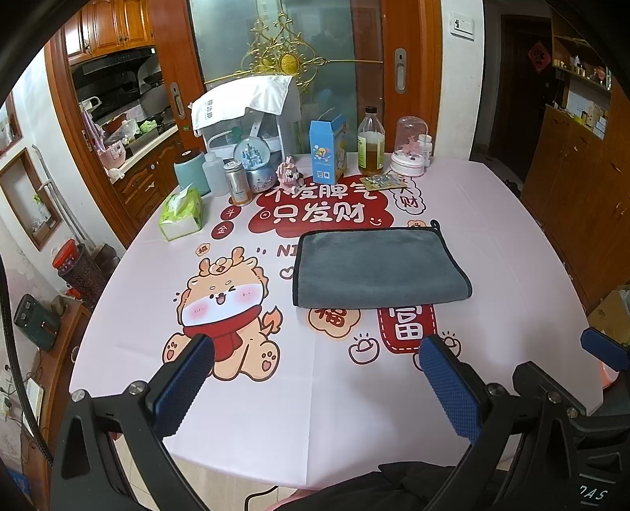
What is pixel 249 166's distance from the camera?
1.978 ft

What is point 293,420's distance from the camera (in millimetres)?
268

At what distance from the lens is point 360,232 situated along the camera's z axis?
48.8 cm

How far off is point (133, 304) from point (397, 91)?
955 millimetres

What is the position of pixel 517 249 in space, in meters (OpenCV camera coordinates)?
(0.476, -0.022, 0.431)

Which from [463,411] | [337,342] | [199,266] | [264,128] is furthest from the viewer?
[264,128]

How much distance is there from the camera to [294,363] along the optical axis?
0.33 m

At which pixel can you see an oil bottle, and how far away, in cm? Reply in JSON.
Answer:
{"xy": [370, 143], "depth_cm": 59.2}

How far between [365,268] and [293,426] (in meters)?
0.28

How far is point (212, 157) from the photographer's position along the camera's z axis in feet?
1.98

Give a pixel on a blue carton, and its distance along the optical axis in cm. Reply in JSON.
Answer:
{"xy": [328, 151], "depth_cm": 57.3}

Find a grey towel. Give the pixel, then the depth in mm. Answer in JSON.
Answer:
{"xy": [380, 268], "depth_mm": 417}

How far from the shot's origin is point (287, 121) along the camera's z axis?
660 millimetres

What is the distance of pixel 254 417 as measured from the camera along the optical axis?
0.27 m

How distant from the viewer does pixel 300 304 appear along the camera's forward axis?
1.215ft

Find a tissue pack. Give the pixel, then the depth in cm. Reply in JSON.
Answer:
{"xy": [181, 213], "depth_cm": 52.9}

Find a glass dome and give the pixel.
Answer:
(411,147)

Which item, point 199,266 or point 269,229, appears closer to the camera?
point 199,266

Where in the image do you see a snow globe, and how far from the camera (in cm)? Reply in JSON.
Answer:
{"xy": [258, 165], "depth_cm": 60.7}

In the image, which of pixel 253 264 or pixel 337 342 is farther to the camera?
pixel 253 264

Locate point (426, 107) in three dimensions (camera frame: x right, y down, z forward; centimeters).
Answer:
(36.9, -50.2, 64.7)

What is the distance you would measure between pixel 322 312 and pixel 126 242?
1.49m

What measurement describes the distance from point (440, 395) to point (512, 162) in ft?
11.65
